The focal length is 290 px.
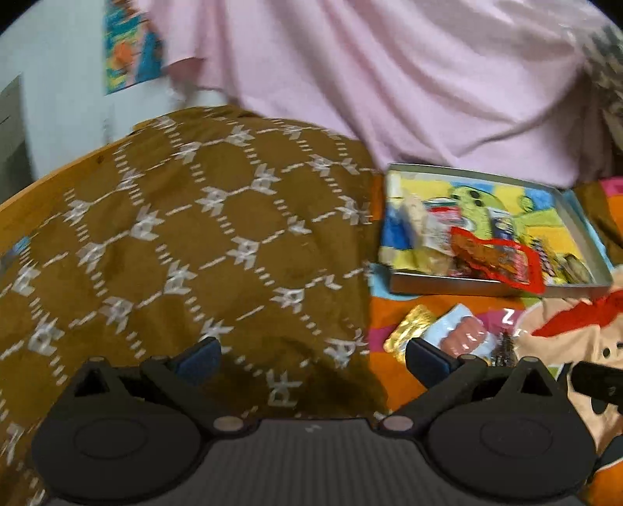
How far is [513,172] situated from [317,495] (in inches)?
22.77

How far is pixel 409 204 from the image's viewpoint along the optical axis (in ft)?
1.204

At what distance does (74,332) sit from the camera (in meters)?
0.169

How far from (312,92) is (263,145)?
17.0cm

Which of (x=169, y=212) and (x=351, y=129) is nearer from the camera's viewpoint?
(x=169, y=212)

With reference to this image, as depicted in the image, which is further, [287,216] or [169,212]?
[287,216]

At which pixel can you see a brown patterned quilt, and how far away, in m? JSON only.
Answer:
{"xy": [175, 253], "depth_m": 0.258}

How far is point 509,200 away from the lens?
410 millimetres

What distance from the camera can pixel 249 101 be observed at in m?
0.411

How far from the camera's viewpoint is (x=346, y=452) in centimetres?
5.1

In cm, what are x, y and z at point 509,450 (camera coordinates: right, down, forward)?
(4.2, 3.8, 4.2)

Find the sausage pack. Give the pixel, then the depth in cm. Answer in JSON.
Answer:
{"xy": [463, 337], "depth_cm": 25.3}

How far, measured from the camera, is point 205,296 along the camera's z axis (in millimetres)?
245

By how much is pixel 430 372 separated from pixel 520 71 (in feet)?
1.951

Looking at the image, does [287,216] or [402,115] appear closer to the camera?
[287,216]

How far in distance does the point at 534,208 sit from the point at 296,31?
50.0 cm

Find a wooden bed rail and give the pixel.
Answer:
(47, 187)

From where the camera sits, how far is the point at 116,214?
0.242 metres

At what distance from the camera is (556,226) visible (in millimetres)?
363

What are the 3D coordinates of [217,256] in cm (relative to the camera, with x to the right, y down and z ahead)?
(-9.5, -1.3, 27.4)
